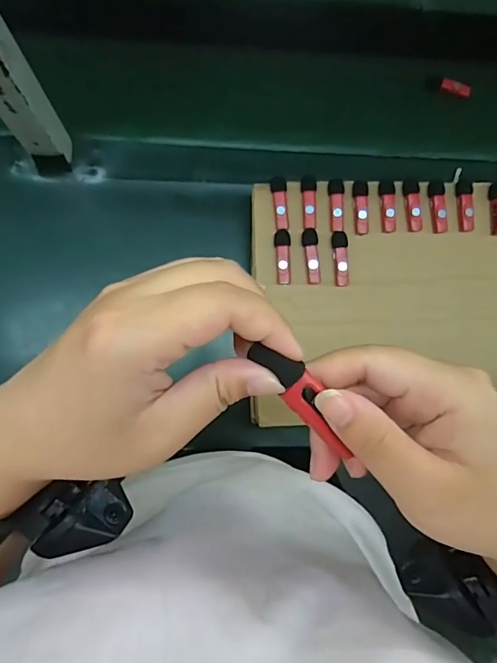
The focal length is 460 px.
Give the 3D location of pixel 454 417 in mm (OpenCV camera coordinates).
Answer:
(80, 34, 180)

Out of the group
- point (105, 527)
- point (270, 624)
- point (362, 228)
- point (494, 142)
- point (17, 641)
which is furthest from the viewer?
point (494, 142)

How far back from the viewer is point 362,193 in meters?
0.569

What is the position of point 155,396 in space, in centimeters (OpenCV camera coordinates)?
(-3.6, 2.5, 17.7)

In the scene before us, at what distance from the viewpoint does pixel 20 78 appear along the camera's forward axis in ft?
1.444

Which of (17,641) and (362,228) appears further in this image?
(362,228)

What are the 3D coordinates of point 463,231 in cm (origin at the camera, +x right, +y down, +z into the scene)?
(27.1, -12.6, 58.0)

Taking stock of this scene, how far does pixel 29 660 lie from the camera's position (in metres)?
0.174

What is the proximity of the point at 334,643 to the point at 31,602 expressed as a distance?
0.134 meters

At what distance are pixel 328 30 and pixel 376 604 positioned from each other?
0.830 m

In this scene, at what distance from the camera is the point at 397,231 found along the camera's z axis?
575 mm

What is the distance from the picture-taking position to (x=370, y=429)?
7.10 inches

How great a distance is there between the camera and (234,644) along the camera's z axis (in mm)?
194

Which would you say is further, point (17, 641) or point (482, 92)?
point (482, 92)

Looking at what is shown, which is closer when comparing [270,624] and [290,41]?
[270,624]

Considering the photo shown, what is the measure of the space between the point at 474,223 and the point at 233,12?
0.510m

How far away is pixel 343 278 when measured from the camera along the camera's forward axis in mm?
561

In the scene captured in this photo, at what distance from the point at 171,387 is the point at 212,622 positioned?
0.108 metres

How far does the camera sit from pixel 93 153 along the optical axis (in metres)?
0.606

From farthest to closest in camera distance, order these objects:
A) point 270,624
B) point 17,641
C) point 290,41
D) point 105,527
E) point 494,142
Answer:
point 290,41
point 494,142
point 105,527
point 270,624
point 17,641

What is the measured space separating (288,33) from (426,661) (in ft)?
2.808

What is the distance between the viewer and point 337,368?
199 mm
